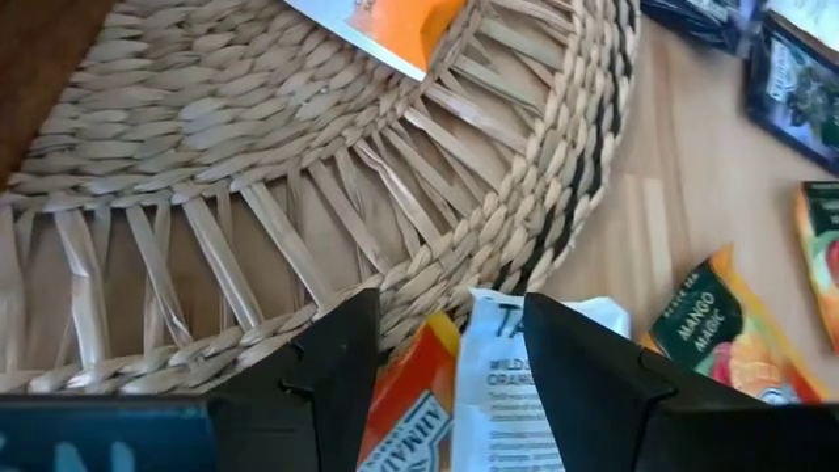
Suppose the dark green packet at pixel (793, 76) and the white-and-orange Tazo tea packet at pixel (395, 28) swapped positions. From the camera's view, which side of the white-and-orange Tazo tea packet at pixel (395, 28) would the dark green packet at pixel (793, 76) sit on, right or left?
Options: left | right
left
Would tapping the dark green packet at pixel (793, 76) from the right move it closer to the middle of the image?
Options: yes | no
yes
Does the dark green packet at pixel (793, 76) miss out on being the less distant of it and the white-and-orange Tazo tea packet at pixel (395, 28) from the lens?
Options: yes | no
yes
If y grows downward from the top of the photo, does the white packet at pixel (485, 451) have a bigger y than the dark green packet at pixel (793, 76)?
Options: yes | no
yes
